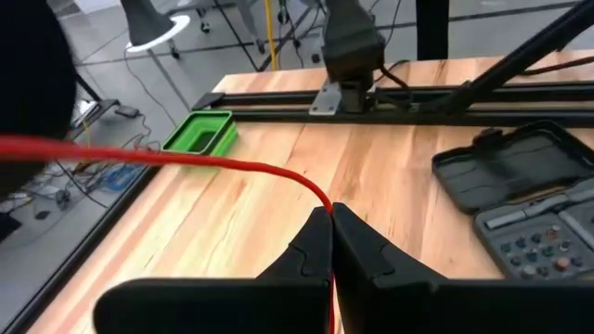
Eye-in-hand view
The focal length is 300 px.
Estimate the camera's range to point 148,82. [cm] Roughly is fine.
~305 centimeters
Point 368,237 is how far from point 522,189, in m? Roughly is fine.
~0.35 meters
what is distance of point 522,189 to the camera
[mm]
~341 millimeters
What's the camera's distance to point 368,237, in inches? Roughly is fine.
~3 inches
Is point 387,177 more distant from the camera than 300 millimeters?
yes
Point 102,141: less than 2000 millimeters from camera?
no
